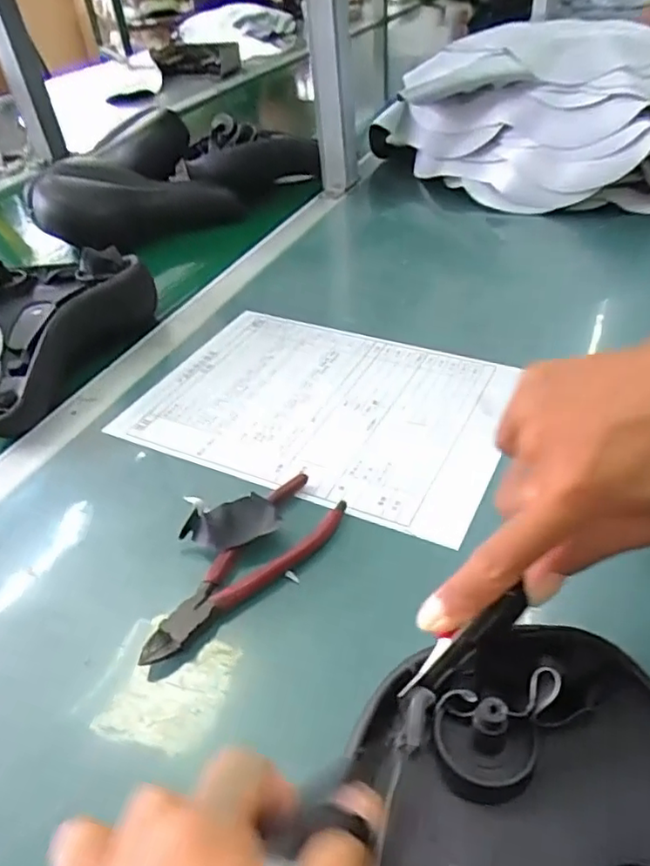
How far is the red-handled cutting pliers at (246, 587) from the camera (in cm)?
36.6
